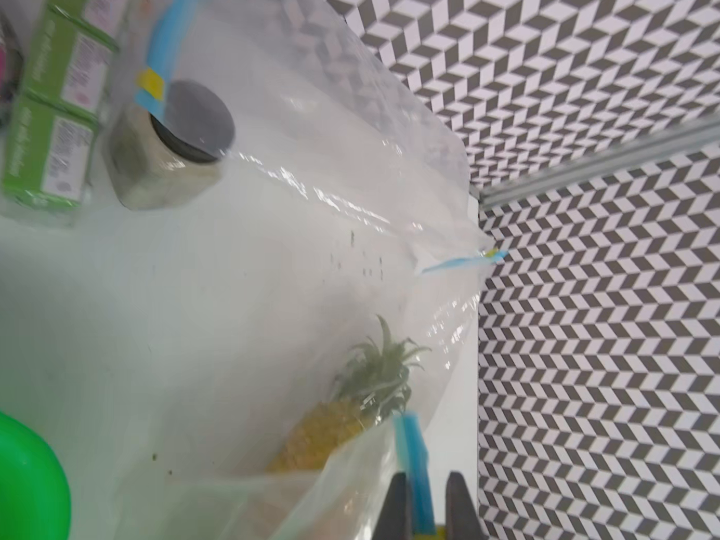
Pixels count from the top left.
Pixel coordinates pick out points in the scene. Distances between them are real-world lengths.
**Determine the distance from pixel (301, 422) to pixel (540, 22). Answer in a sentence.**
The distance from pixel (301, 422) to pixel (540, 22) is 45.7cm.

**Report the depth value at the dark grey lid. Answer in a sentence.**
The dark grey lid lies at roughly 22.3cm from the camera.

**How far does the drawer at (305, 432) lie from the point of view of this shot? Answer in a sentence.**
I can't spot any drawer.

